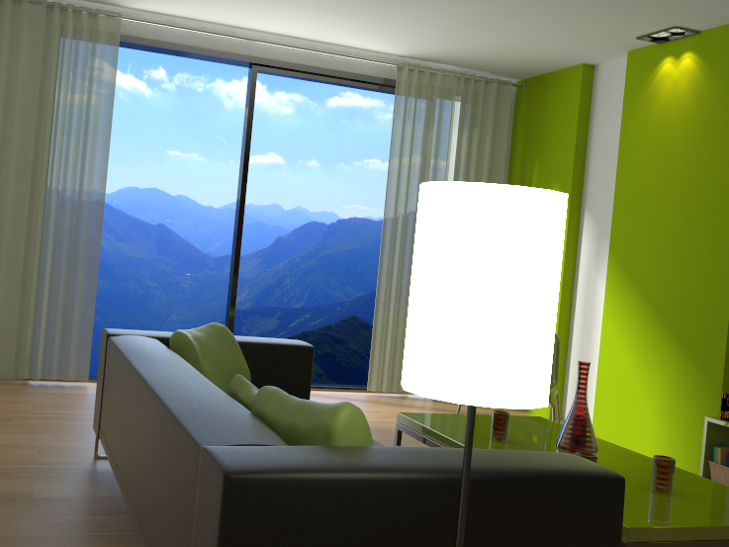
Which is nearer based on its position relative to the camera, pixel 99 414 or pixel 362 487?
pixel 362 487

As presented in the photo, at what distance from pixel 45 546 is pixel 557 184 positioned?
4.80 metres

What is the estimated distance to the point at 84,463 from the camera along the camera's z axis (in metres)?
4.04

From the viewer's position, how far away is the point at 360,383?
1293 centimetres

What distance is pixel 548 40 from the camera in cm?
593

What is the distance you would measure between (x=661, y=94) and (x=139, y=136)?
8.27 m

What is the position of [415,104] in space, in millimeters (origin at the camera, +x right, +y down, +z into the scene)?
(401, -1327, 6882)

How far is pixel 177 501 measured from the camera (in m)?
2.23

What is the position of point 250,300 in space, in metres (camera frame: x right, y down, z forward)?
(-1.67, 0.39, 12.83)

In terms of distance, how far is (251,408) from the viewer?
2690 millimetres

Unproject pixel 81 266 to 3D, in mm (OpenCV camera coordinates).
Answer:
(-1952, -47, 5958)

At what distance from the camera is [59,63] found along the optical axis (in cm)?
586

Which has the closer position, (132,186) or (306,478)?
(306,478)

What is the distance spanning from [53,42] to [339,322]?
303 inches

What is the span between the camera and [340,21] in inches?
231

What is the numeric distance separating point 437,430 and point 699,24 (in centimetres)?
307

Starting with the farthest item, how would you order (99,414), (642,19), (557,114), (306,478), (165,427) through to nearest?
(557,114) > (642,19) > (99,414) > (165,427) > (306,478)

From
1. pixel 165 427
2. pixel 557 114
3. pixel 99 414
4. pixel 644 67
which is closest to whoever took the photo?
pixel 165 427

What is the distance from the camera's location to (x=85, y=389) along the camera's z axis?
5.87 m

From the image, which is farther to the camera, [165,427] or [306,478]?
[165,427]

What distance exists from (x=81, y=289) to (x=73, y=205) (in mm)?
583

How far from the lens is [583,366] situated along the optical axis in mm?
3568

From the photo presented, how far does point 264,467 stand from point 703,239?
13.6 feet
